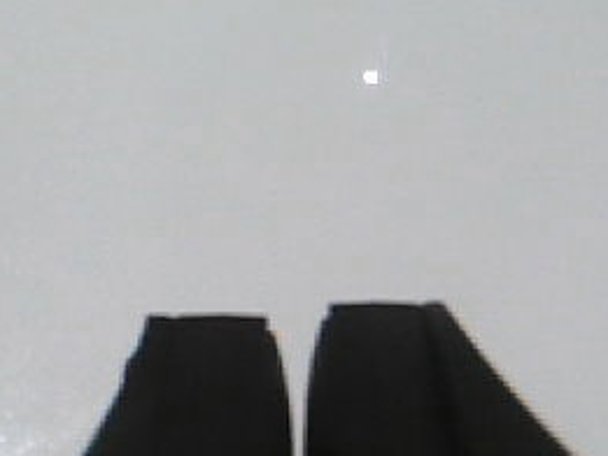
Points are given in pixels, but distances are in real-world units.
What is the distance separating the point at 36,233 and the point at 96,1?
0.186m

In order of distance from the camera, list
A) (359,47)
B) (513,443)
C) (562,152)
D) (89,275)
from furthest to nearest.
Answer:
(359,47) → (562,152) → (89,275) → (513,443)

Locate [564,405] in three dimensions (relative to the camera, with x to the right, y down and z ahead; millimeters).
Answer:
(97, 65, 444)

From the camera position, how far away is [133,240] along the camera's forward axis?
499mm

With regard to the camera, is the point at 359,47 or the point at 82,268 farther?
the point at 359,47

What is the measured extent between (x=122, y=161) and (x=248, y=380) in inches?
17.46

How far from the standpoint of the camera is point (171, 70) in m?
0.588

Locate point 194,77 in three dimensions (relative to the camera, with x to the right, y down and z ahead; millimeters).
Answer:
(-56, -77, 584)

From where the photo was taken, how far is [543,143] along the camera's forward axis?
55.5 centimetres

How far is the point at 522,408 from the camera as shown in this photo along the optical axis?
9.7 cm

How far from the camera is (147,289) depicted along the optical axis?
1.574 ft

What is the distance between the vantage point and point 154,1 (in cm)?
63.5

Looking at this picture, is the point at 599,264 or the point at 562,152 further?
the point at 562,152

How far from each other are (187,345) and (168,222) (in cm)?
40.3

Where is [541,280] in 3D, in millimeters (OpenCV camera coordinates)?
(99, 21, 490)

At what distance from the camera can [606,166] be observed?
1.785 ft

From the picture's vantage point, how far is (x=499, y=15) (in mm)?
634

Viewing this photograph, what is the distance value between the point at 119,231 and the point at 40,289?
0.044 meters

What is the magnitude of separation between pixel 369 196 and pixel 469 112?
8.2 centimetres

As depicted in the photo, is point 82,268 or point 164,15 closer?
point 82,268

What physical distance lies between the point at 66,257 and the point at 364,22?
0.227 meters

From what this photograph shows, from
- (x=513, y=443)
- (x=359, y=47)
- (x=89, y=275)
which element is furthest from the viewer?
(x=359, y=47)

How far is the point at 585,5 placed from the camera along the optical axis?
0.642 metres
